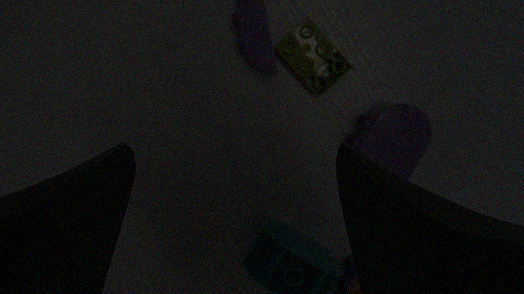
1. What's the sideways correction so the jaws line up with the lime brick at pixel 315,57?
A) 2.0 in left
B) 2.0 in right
B
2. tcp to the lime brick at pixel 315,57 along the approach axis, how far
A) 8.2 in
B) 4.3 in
B
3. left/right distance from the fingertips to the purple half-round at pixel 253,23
0.3 in right.
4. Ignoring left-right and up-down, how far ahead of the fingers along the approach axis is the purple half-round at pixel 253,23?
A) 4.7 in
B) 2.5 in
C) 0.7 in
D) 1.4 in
A
